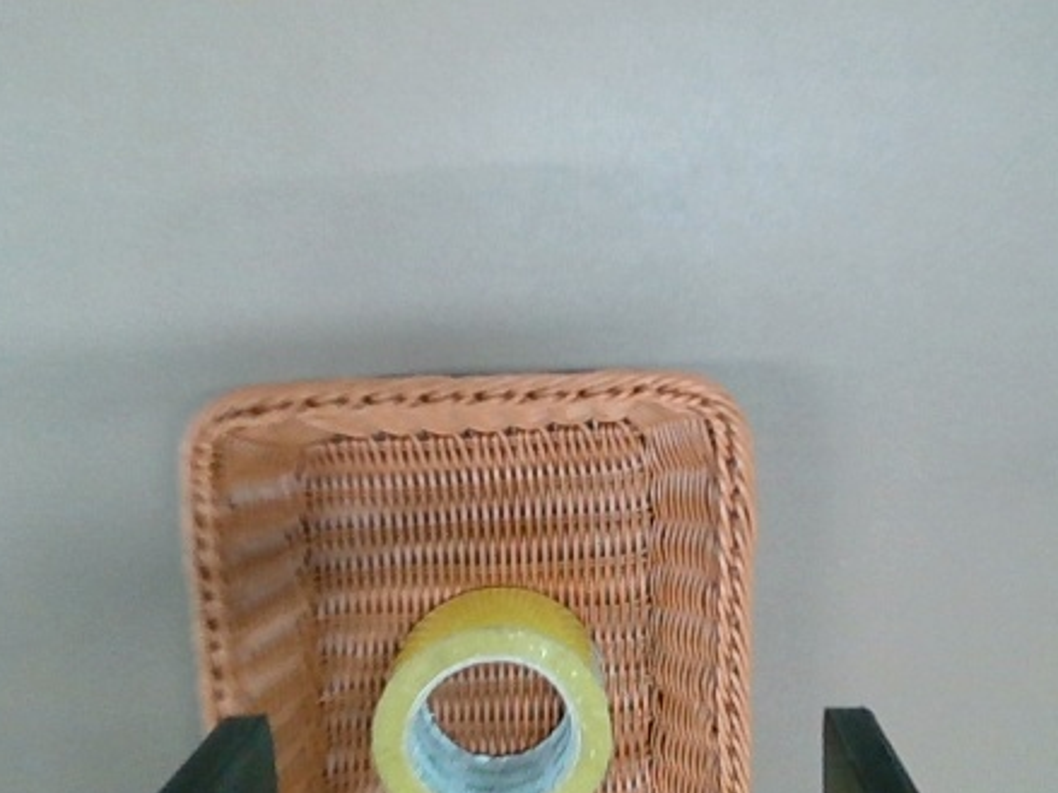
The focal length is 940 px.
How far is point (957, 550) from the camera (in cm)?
48.5
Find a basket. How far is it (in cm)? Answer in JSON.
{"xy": [355, 502], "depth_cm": 45.4}
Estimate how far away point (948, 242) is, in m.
0.460
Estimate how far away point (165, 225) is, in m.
0.431
